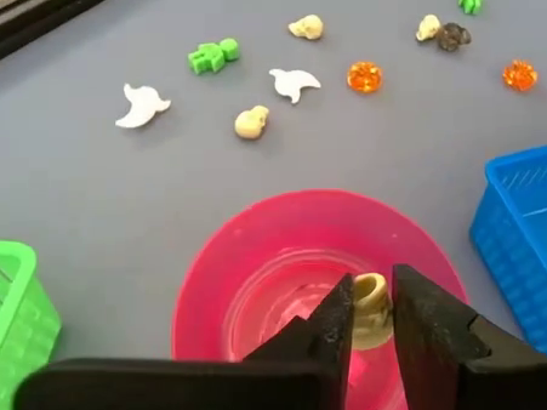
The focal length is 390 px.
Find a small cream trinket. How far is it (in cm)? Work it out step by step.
Location: (369, 289)
Edge pixels: (372, 273), (372, 348)
Size in the image = 348 - 273 = 75 px
Actual size ≈ 1.8 cm
Distance = focal length * actual size / size in the image = 390 * 1.8 / 75 = 9.4 cm
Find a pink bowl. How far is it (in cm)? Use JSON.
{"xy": [297, 254], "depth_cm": 20.3}
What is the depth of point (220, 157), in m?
0.238
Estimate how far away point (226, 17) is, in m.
0.298
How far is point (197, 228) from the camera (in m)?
0.214
